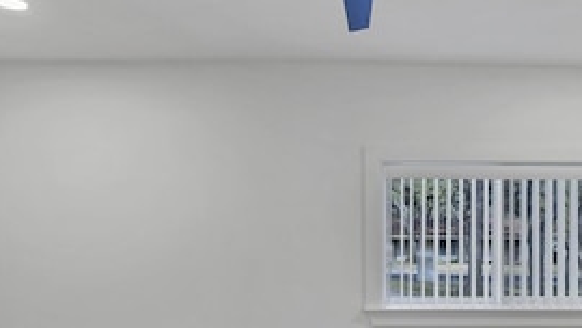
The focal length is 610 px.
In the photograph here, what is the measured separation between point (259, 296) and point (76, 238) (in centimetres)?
111

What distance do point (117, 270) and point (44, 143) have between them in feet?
2.78

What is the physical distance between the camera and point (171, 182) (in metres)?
3.73

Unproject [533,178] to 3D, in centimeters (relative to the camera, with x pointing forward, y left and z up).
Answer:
(345, -143, -8)

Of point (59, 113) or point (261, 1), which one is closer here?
point (261, 1)

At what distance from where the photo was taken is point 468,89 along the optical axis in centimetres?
356

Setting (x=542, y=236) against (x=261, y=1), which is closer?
(x=261, y=1)

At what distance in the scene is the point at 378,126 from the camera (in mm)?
3603

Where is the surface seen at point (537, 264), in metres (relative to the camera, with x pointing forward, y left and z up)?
(3.40, -1.46, -0.59)

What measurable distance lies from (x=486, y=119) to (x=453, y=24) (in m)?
0.81

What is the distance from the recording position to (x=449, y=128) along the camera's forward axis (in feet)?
11.6

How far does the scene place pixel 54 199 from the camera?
12.5 feet

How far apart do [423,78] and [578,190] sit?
3.73 ft

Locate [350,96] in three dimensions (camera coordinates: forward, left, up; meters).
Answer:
(3.65, -0.37, 0.39)

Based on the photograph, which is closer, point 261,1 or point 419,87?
point 261,1

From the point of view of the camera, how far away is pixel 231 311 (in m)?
3.59

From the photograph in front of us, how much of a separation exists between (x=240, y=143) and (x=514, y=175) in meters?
1.61

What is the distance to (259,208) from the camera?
364 cm

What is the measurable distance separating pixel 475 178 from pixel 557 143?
20.7 inches

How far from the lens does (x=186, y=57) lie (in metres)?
3.71

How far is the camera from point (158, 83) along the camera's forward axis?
3.81m
